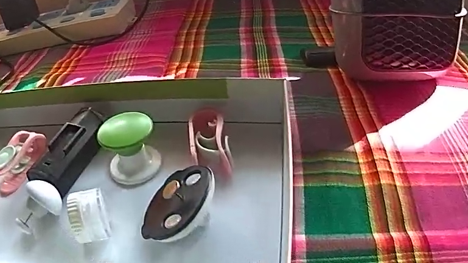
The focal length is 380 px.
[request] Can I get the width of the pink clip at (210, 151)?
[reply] 22mm
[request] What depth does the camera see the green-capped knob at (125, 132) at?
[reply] 210mm
